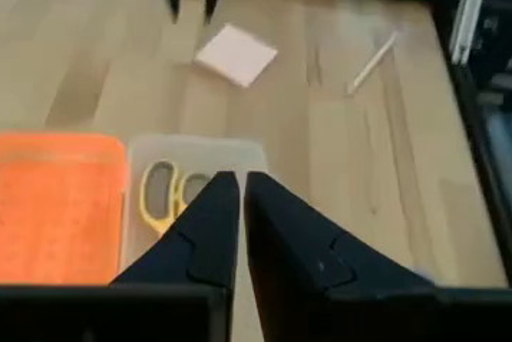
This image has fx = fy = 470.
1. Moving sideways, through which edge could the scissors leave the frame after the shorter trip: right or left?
left
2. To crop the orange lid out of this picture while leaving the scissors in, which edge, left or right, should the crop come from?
left
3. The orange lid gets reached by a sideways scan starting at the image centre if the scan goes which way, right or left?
left
